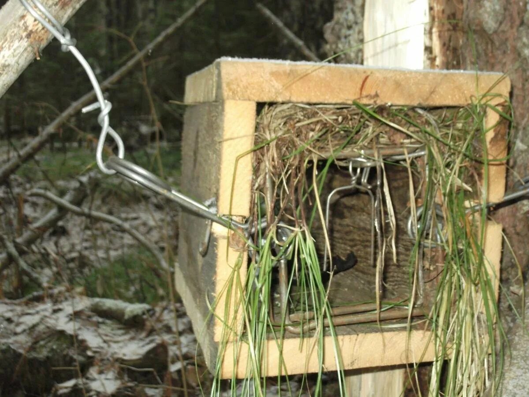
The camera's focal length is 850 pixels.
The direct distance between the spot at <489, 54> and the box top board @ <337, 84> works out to 17 cm.
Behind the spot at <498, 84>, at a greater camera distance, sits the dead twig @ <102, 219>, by 75 cm.
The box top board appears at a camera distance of 55 cm.
